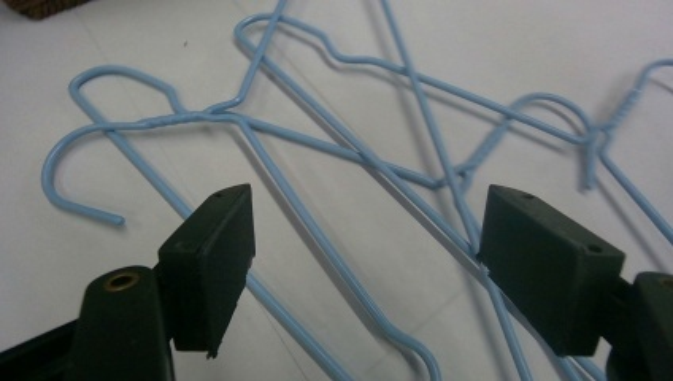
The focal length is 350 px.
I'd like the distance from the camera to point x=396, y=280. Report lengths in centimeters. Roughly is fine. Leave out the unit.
16

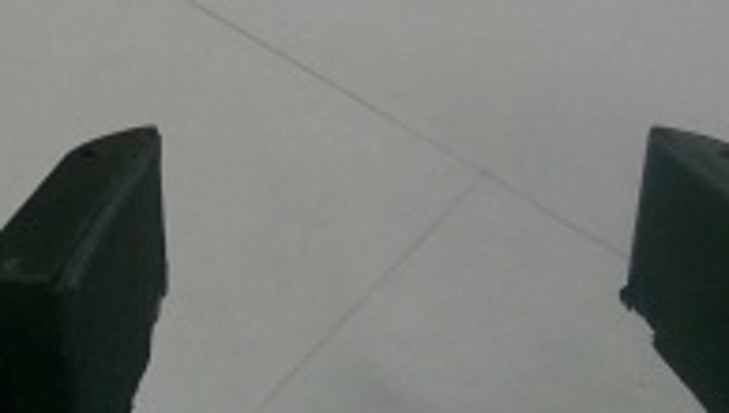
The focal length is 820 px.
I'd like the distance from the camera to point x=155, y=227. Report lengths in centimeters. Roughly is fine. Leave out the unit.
10

